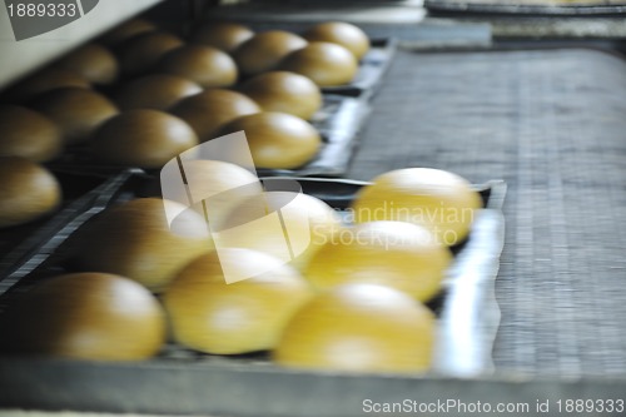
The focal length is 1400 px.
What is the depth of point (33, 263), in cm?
128.2
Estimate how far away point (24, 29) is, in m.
1.301
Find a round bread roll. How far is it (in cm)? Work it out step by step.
Location: (359, 332)
Opposite edges: (281, 337), (435, 329)
Span in the image = √((435 − 281)² + (337 − 329)²) = 154 px
Physical span ≈ 12.1 cm
Distance from the camera = focal length × physical span / span in the image = 1400 × 12.1 / 154 = 110.0 cm
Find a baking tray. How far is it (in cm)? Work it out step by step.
Location: (323, 164)
Opposite edges: (50, 164), (358, 132)
Span in the image = √((358 − 50)² + (164 − 132)²) = 310 px
Physical span ≈ 36.3 cm
Distance from the camera = focal length × physical span / span in the image = 1400 × 36.3 / 310 = 163.9 cm
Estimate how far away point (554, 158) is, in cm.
156.8
